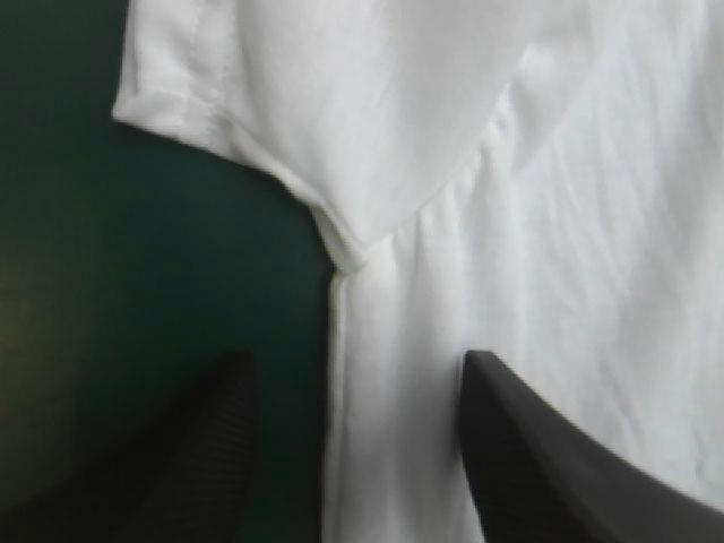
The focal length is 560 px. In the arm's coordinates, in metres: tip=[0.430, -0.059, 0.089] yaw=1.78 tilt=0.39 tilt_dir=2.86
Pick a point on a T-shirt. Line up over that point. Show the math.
T-shirt: at (503, 163)
Going straight down, the gripper lands at: (363, 388)
Gap right in the image: about 0.036 m
Gap up in the image: about 0.050 m
Image right, in the arm's axes = (cos(yaw), sin(yaw)) = (cos(1.78), sin(1.78)) = (-0.208, 0.978)
Image up, in the arm's axes = (-sin(yaw), cos(yaw)) = (-0.978, -0.208)
Move = gap right * image right + gap up * image up = 0.036 * (-0.208, 0.978) + 0.050 * (-0.978, -0.208) = (-0.056, 0.025) m
Target = tip + move = (0.430, -0.059) + (-0.056, 0.025) = (0.374, -0.034) m
Length of the move = sqrt((-0.056)^2 + 0.025^2) = 0.061 m
Lined up already (within 0.02 m)? 0.061 >= 0.02, so no
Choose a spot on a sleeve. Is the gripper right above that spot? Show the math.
Sleeve: at (358, 101)
Going straight down, the gripper lands at: (363, 388)
Gap right in the image: about 0.001 m
Gap up in the image: about 0.063 m
Image right, in the arm's axes = (cos(yaw), sin(yaw)) = (cos(1.78), sin(1.78)) = (-0.208, 0.978)
Image up, in the arm's axes = (-sin(yaw), cos(yaw)) = (-0.978, -0.208)
Move = gap right * image right + gap up * image up = 0.001 * (-0.208, 0.978) + 0.063 * (-0.978, -0.208) = (-0.062, -0.012) m
Target = tip + move = (0.430, -0.059) + (-0.062, -0.012) = (0.368, -0.071) m
Length of the move = sqrt((-0.062)^2 + (-0.012)^2) = 0.063 m
Lined up (within 0.02 m)? 0.063 >= 0.02, so no
